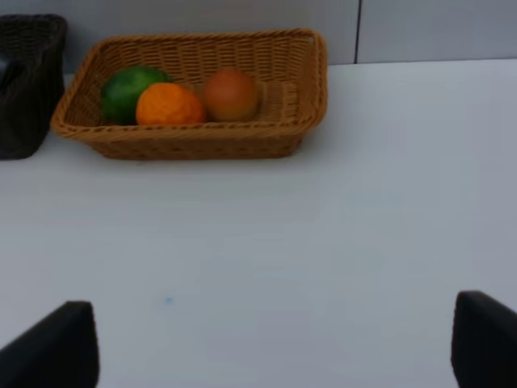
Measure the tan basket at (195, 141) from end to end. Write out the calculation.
True span ≈ 28.6 cm
Edge pixels: (60, 101), (327, 91)
Span in pixels = √((327 − 60)² + (101 − 91)²) = 267 px
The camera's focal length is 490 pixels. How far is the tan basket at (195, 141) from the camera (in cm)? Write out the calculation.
Distance from the camera = focal length × true span ÷ span in pixels = 490 × 28.6 ÷ 267 = 52.5 cm
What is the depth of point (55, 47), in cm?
56.0
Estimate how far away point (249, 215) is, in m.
0.49
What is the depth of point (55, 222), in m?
0.51
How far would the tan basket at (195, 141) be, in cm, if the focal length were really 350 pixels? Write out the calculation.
Distance from the camera = focal length × true span ÷ span in pixels = 350 × 28.6 ÷ 267 = 37.5 cm
